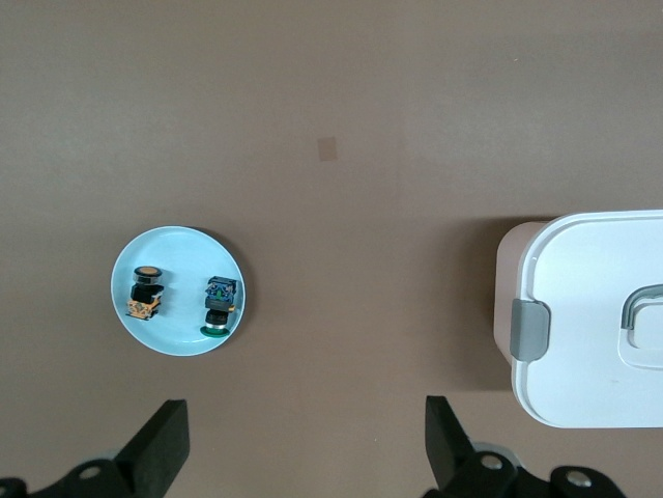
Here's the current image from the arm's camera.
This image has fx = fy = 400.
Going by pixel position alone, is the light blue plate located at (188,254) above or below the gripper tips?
above
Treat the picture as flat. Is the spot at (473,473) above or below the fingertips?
below
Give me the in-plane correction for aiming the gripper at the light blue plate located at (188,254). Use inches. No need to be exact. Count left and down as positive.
[+8, -1]
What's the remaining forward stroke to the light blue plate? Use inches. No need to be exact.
15
